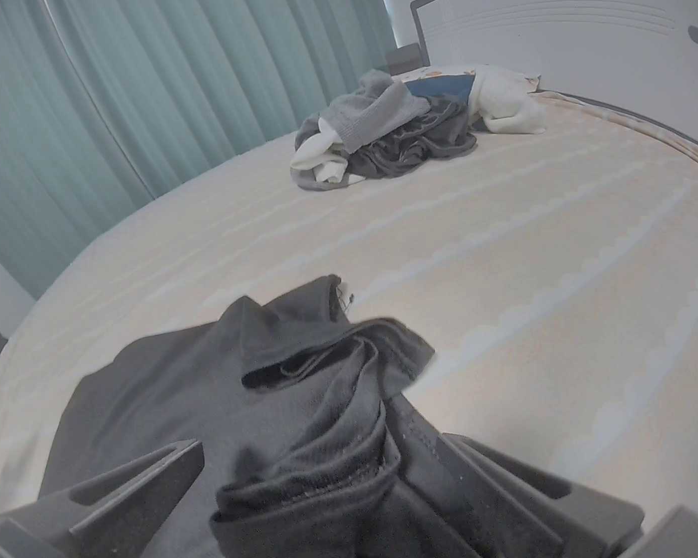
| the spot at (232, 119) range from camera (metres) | 1.279 |
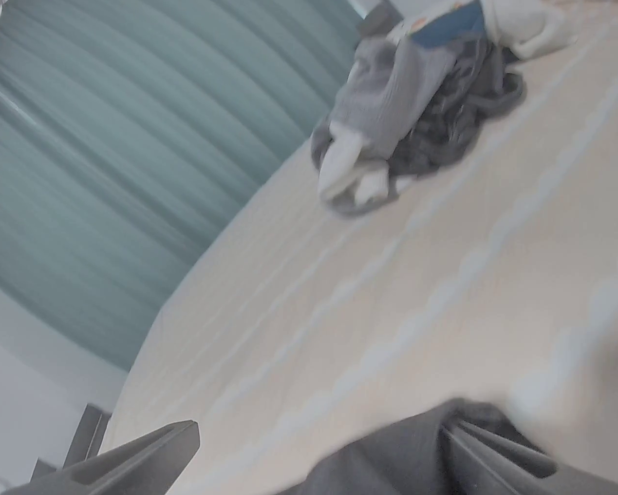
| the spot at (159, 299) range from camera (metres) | 1.747 |
